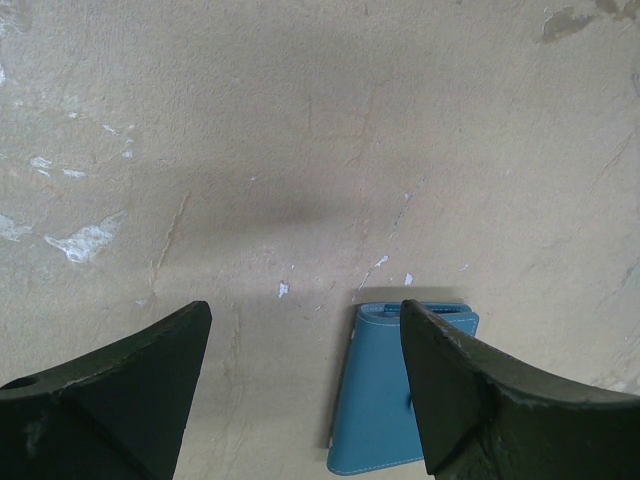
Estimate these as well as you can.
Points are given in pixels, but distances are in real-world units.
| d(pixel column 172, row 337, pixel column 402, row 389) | 149 mm |
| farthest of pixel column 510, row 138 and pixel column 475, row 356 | pixel column 510, row 138 |
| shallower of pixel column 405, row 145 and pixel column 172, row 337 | pixel column 172, row 337 |
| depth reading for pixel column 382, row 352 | 203 mm |
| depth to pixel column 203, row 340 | 139 mm |
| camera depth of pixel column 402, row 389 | 217 mm |
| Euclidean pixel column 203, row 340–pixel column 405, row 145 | 127 mm |
